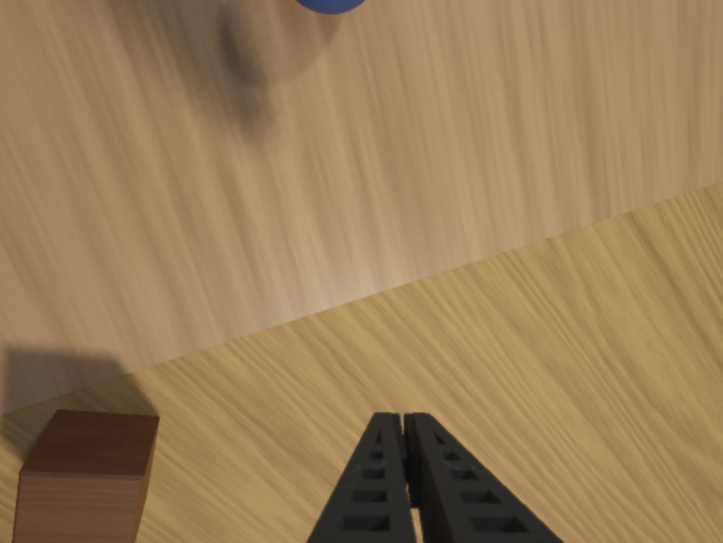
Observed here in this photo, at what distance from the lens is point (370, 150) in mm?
178

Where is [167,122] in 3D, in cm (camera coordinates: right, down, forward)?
(-6.3, -4.9, 16.1)

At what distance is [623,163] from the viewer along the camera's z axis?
8.01 inches

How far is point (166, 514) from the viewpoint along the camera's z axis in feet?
0.67

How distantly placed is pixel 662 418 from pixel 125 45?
284 millimetres

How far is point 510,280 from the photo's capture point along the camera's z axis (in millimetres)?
209

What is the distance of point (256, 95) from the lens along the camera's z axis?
0.539 ft

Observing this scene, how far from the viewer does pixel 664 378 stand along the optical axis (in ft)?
0.80

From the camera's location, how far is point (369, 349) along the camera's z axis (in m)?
0.20

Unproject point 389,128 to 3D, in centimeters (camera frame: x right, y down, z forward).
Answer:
(1.0, -5.2, 17.8)

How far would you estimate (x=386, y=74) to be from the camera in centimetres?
17.2

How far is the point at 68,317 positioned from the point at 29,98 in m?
0.07

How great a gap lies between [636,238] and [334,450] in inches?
6.25

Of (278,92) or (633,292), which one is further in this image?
(633,292)

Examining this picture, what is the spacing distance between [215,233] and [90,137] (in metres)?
0.05
